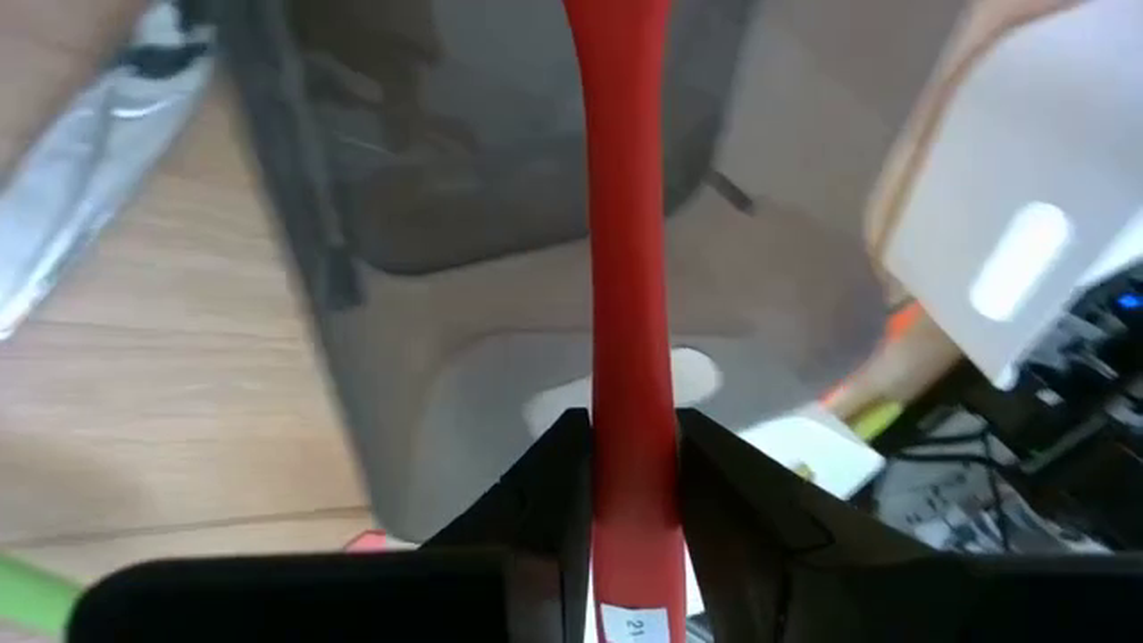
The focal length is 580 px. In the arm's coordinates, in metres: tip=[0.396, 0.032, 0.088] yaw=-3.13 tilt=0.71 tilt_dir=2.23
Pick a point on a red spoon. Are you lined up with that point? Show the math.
Red spoon: at (617, 25)
Spot straight below the gripper: (462, 171)
Offset right in the image ≈ 0.014 m
Offset up in the image ≈ 0.058 m
Image right, in the arm's axes = (cos(yaw), sin(yaw)) = (cos(-3.13), sin(-3.13)) = (-1.000, -0.012)
Image up, in the arm's axes = (-sin(yaw), cos(yaw)) = (0.012, -1.000)
Move = offset right × image right + offset up × image up = 0.014 × (-1.000, -0.012) + 0.058 × (0.012, -1.000) = (-0.013, -0.058) m
Goal = tip + move = (0.396, 0.032) + (-0.013, -0.058) = (0.383, -0.026) m
Length of the move = √((-0.013)² + (-0.058)²) = 0.059 m
Lined up (within 0.02 m)? 0.059 ≥ 0.02, so no
